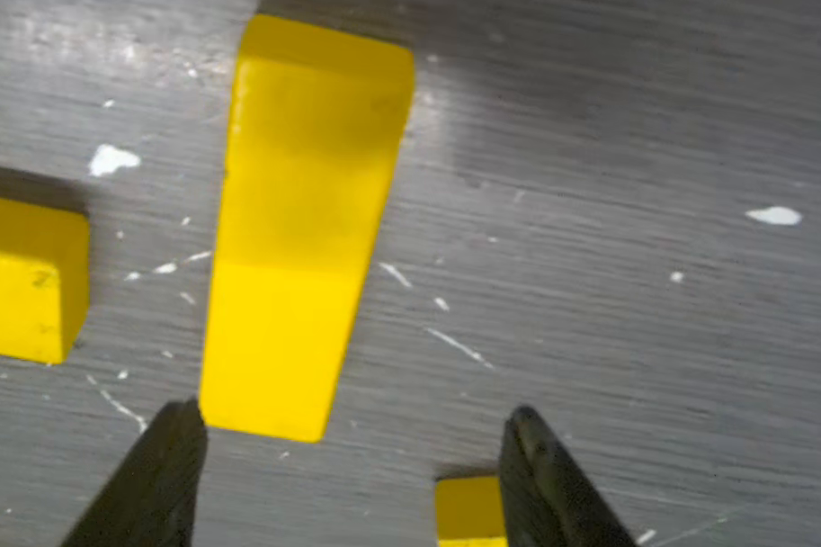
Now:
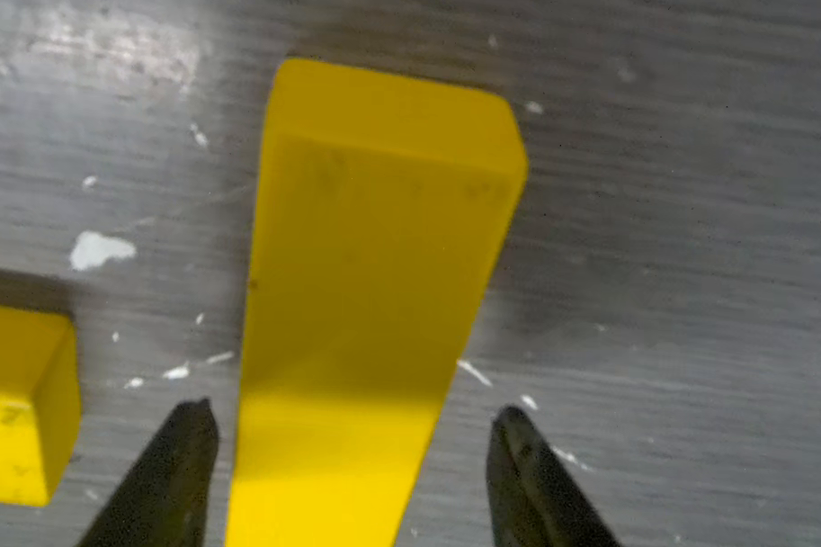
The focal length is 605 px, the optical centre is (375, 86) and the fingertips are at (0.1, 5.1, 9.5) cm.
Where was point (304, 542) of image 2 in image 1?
[259, 407]
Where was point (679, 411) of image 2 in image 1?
[558, 315]
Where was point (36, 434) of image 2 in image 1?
[58, 297]
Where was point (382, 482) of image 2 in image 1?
[317, 356]
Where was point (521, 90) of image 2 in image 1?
[422, 45]
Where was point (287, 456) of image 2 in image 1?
[248, 332]
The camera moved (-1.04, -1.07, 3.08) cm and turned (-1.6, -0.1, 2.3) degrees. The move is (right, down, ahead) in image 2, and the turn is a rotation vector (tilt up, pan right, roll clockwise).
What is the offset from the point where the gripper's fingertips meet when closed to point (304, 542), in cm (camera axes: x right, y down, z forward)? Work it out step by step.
Same point in image 1: (259, 407)
Lens distortion: small
Corrected for the turn = (259, 407) rotated by (1.6, 0.1, -2.3) degrees = (274, 390)
Disparity in y = 390 - 542 = -152 px
Pixels from centre = 390 - 86 = 304 px
Depth = (focal length * move down - pixels from centre * move ahead) / disparity = (605 * (-1.07) - 304 * 3.08) / (-152) = (-647.35 - 936.32) / (-152) = -1583.67 / (-152) = 10.4 cm
Right of the camera ~ -1.2 cm
Down from the camera ~ 7.3 cm
From the fingertips = (right, down, depth) - fingertips = (-1.2, 7.3, 10.4) - (0.1, 5.1, 9.5) = (-1.3, 2.2, 0.9) cm
Between the fingers? no
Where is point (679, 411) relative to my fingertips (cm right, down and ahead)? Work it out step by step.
Same point in image 1: (558, 315)
Lens distortion: small
Corrected for the turn = (558, 315) rotated by (1.6, 0.1, -2.3) degrees = (566, 289)
Disparity in y = 289 - 411 = -122 px
Pixels from centre = 289 - 86 = 203 px
Depth = (focal length * move down - pixels from centre * move ahead) / disparity = (605 * (-1.07) - 203 * 3.08) / (-122) = (-647.35 - 625.24) / (-122) = -1272.59 / (-122) = 10.4 cm
Right of the camera ~ 5.2 cm
Down from the camera ~ 5.2 cm
From the fingertips = (right, down, depth) - fingertips = (5.2, 5.2, 10.4) - (0.1, 5.1, 9.5) = (5.1, 0.1, 0.9) cm
Between the fingers? no
